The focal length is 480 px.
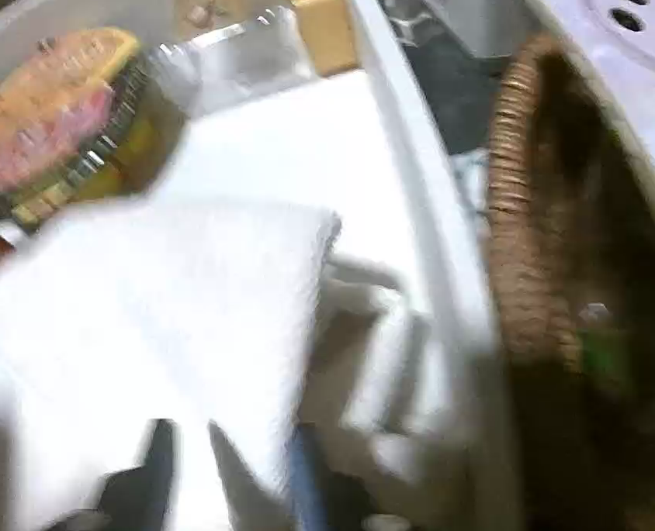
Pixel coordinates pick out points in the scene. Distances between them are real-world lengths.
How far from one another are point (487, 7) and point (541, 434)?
0.203 meters

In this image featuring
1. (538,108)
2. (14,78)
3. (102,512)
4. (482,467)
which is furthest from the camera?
(14,78)

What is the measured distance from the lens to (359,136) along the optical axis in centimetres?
26.9

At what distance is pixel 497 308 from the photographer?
0.462ft

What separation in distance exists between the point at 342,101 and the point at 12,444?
0.976ft

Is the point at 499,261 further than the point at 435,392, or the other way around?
the point at 435,392

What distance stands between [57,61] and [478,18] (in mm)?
291

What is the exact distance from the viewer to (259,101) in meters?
0.299

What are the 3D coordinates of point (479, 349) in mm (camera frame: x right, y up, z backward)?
(39, -20, -116)

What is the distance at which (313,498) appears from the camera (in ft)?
0.287

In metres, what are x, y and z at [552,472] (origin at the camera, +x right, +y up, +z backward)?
(0.067, -0.056, -0.118)

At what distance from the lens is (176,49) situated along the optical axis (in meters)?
0.250

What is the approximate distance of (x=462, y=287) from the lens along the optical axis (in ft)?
0.405

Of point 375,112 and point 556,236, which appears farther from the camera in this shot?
point 375,112

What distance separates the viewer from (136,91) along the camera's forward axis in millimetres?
259

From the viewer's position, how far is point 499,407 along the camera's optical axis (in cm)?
10.9

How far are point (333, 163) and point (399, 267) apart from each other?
0.237 feet

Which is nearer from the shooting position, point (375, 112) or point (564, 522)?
point (564, 522)

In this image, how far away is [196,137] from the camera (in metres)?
0.298

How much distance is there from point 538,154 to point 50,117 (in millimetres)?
290

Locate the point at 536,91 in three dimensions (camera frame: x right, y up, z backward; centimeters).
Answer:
(9.0, 7.3, -17.9)

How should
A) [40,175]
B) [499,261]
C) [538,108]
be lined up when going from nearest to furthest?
[499,261]
[538,108]
[40,175]

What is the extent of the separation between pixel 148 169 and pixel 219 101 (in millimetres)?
65
